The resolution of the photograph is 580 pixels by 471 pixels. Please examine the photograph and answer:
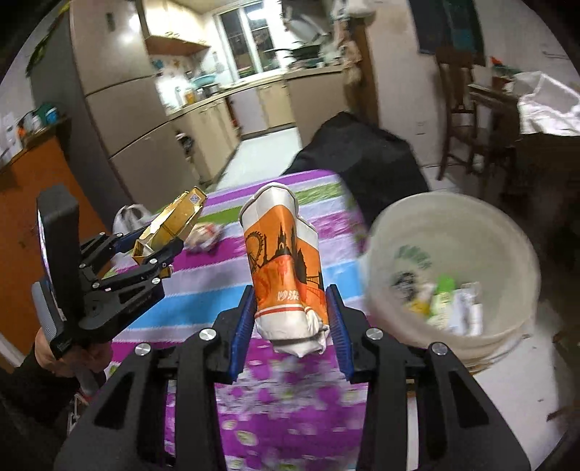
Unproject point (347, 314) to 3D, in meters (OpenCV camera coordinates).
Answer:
(0.025, 0.034, 0.093)

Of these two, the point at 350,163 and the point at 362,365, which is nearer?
the point at 362,365

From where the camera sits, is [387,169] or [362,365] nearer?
[362,365]

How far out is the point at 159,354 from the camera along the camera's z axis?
6.6 cm

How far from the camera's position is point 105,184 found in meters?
0.76

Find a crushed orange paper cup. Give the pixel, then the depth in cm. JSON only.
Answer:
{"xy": [281, 261], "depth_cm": 10.9}

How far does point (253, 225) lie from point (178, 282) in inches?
12.42

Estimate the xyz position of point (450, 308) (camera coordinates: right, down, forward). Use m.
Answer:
(0.283, 0.124, 0.309)

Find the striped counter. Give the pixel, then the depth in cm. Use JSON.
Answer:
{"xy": [217, 290], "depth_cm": 33.1}

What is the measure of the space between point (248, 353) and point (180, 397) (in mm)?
221

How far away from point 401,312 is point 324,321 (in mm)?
120

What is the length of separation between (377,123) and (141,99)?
1.44m

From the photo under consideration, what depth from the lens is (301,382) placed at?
0.679ft

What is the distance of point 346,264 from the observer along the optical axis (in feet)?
1.03

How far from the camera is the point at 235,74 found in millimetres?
2627

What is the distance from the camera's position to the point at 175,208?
0.706 ft

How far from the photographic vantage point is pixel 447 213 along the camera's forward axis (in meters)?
0.29

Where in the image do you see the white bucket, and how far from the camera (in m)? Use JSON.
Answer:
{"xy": [384, 232], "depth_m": 0.289}

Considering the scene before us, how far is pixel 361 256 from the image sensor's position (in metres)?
0.32

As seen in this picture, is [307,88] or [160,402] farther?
[307,88]
